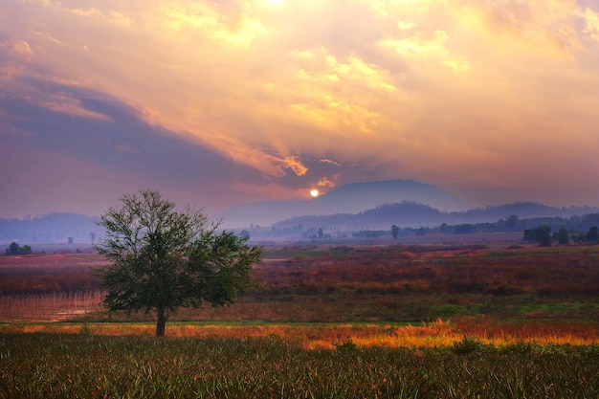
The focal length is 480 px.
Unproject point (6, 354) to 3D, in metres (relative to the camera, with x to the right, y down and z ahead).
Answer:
(-6.23, 3.29, 10.16)

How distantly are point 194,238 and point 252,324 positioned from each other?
16622 millimetres

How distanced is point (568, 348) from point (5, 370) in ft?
71.7

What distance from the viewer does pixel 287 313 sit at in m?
50.5

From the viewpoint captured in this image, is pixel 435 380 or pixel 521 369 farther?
pixel 521 369

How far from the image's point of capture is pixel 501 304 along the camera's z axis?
51.3 m

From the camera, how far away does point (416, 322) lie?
141ft

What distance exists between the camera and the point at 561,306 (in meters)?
47.9

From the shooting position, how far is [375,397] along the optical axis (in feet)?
13.2

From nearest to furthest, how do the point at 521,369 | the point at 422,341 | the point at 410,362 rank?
the point at 521,369 → the point at 410,362 → the point at 422,341

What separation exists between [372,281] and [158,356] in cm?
6422

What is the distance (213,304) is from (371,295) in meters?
36.1

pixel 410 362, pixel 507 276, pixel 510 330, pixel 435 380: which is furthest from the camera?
pixel 507 276

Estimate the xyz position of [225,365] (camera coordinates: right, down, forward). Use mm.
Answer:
(-1262, 2817, 8133)

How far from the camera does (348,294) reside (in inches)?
2525

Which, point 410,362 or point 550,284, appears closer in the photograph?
point 410,362

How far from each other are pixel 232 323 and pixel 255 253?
16552mm

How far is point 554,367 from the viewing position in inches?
340

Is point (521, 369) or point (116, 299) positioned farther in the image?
point (116, 299)

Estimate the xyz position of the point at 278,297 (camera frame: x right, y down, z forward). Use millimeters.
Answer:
(-2777, 13174, 64500)

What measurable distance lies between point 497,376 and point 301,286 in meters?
65.5

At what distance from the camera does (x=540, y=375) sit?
5.94m

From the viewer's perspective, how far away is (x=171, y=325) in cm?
4284
